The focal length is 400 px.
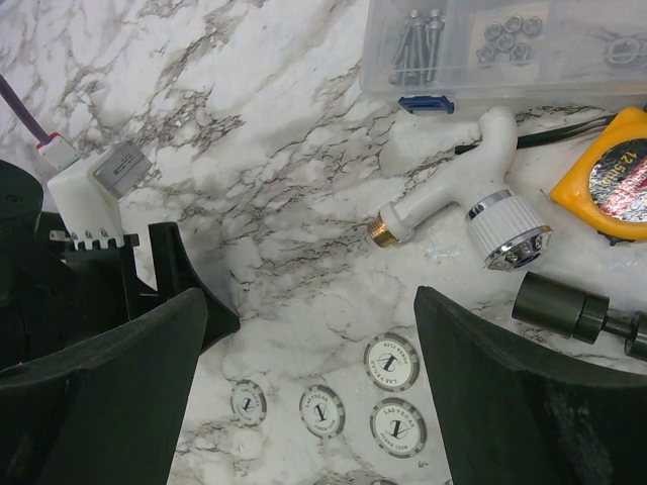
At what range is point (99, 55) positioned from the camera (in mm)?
480

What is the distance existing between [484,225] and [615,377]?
0.513 ft

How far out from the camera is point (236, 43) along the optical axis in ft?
1.174

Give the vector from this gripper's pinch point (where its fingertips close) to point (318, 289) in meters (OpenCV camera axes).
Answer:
(0.000, 0.015, 0.160)

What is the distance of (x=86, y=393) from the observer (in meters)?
0.076

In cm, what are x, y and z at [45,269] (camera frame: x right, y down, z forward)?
(-16.0, 1.4, 22.4)

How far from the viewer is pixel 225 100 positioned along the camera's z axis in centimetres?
36.4

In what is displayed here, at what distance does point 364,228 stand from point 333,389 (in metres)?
0.125

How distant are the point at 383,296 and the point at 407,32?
169mm

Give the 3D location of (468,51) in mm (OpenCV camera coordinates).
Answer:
(83, -113, 229)

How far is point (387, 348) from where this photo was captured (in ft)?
0.904

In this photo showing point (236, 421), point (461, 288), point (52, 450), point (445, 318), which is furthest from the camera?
point (236, 421)

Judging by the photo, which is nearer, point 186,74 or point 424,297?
point 424,297

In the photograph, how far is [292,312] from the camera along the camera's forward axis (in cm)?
32.2

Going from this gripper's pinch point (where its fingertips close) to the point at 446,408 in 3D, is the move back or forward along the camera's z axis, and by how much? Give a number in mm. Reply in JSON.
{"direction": "back", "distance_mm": 35}

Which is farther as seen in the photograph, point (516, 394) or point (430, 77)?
point (430, 77)

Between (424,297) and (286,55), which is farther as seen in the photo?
(286,55)

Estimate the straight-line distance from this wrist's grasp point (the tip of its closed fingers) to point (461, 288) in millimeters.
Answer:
138

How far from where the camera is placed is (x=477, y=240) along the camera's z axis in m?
0.219

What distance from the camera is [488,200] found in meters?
0.214

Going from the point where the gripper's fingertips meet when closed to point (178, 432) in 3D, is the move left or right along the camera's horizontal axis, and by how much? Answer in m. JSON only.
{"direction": "left", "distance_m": 0.040}

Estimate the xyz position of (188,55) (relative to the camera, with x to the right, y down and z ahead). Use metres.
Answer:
(-0.137, -0.189, 0.392)

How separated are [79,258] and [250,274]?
12.9 centimetres

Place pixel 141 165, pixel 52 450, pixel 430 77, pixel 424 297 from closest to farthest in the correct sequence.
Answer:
pixel 52 450 < pixel 424 297 < pixel 430 77 < pixel 141 165

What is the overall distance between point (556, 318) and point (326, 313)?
0.158 metres

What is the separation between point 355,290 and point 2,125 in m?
0.680

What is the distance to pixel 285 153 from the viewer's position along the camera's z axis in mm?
326
